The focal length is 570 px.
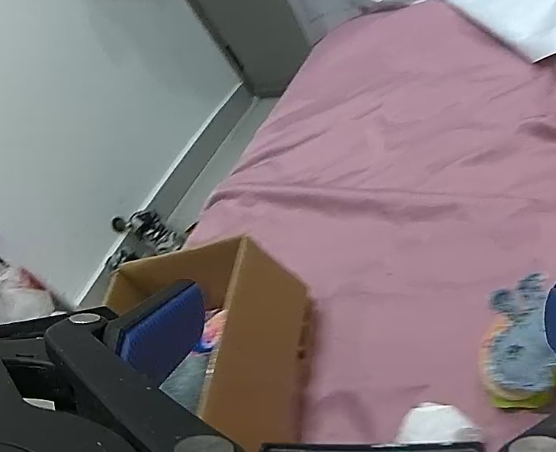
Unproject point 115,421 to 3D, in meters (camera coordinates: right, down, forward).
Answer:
(-0.022, 0.026, 0.069)

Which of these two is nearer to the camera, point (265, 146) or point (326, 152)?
point (326, 152)

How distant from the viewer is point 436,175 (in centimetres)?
44.7

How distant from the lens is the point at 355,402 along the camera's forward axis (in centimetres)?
36.1

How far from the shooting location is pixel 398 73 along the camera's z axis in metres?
0.58

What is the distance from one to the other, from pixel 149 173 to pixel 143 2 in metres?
0.48

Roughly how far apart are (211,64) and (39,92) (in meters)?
0.57

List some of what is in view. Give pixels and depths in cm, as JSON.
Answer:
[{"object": "burger toy", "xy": [509, 391], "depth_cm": 27.4}, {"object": "blue-grey toy", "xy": [522, 345], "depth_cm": 26.2}, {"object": "box", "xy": [249, 318], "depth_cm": 36.4}]

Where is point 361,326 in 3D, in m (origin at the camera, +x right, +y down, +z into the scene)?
(0.058, 0.072, 0.400)

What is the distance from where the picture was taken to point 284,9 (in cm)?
144.5

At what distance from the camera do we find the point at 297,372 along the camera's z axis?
38.6 cm

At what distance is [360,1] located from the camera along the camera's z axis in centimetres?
71.4

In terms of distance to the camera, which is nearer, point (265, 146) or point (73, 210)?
point (265, 146)

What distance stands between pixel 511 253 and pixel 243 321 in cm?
18.0

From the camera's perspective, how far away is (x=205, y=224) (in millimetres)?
605

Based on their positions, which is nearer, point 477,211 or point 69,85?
point 477,211

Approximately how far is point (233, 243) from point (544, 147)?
0.24 meters

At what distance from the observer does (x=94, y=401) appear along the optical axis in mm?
75
